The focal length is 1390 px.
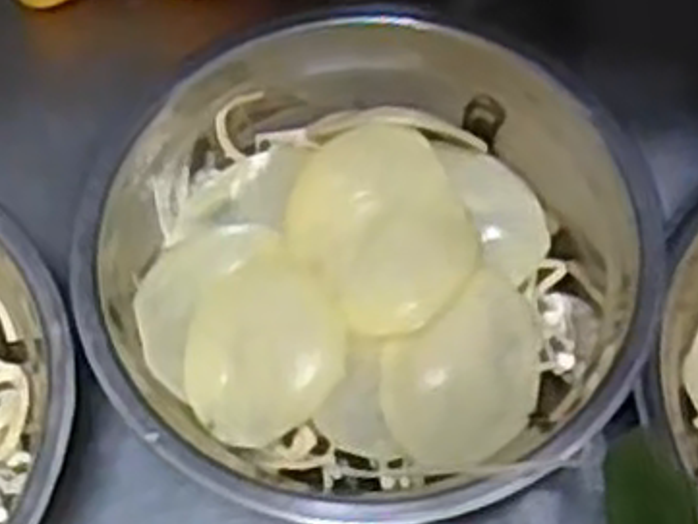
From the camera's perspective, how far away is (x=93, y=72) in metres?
0.589

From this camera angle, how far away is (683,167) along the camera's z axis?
0.544 m

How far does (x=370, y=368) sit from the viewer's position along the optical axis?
0.460 metres

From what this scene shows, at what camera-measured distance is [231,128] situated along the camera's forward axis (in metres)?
0.530

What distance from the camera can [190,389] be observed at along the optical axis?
1.510 feet

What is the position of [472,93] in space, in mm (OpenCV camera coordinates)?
(46, -63, 517)

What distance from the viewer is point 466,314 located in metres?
0.468

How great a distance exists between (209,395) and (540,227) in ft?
0.441

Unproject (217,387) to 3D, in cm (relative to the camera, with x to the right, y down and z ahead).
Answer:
(-4.4, 4.2, 46.0)

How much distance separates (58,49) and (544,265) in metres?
0.229

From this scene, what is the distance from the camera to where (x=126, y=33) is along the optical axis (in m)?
0.592

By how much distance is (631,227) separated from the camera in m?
0.473

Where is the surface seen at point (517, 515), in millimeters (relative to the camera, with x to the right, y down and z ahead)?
(58, 88, 479)

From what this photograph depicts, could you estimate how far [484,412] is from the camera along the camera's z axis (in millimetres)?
465

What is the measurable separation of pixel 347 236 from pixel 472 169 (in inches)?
2.67

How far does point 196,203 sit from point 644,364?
172 millimetres

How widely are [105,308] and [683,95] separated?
0.834ft
